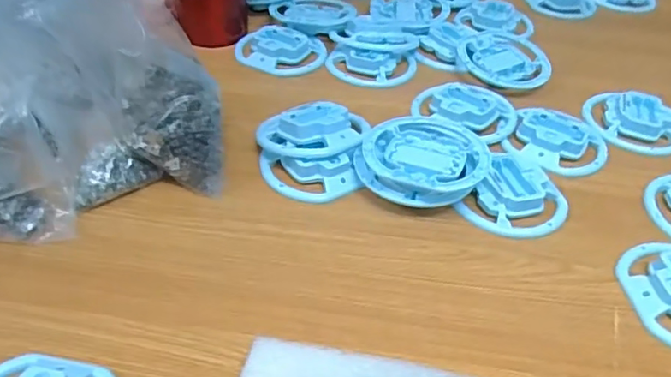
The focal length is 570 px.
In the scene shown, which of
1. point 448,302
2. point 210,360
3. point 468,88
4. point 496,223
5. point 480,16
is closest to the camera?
point 210,360

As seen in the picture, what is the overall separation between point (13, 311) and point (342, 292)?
227mm

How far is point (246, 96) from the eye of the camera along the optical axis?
23.72 inches

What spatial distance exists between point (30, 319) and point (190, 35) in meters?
0.393

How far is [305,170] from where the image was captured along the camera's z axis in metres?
0.491

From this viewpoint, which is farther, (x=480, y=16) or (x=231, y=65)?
(x=480, y=16)

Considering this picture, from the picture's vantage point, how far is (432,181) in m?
0.458

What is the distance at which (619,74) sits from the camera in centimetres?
69.5

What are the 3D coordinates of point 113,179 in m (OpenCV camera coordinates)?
(-0.181, -0.007, 0.462)

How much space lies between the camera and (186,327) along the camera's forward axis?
1.256 feet

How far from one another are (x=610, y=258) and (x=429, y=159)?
6.50 inches

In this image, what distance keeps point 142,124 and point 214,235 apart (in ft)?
0.352

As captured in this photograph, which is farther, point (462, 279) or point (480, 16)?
point (480, 16)

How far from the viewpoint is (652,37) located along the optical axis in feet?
2.591

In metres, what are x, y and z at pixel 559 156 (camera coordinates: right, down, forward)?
(0.213, -0.031, 0.539)

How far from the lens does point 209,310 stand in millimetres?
392

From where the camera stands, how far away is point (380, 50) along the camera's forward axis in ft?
2.127

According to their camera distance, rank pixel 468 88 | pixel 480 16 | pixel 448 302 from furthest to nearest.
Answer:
1. pixel 480 16
2. pixel 468 88
3. pixel 448 302

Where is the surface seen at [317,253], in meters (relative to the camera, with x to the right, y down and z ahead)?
(-0.014, 0.050, 0.439)

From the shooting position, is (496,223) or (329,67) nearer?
(496,223)

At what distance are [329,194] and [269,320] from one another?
136 mm

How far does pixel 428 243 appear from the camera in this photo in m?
0.456

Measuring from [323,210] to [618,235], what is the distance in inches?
9.85
